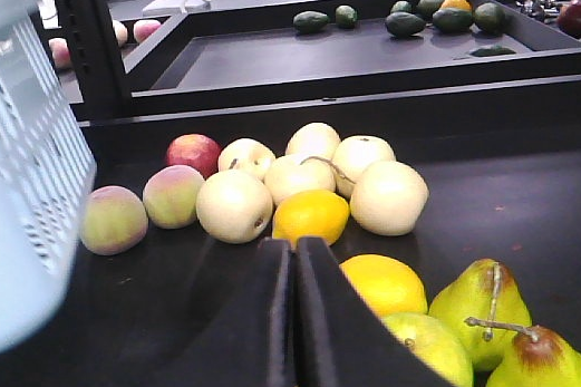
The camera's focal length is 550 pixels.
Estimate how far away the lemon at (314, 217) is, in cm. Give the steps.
True size: about 8.0 cm
Edge pixels: (273, 220), (348, 215)
Size in the image = sqrt((348 - 273)^2 + (220 - 215)^2) = 75 px
Distance = focal length * true size / size in the image = 550 * 8.0 / 75 = 58.7 cm
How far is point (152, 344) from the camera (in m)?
0.495
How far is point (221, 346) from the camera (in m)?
0.076
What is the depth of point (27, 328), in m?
0.272
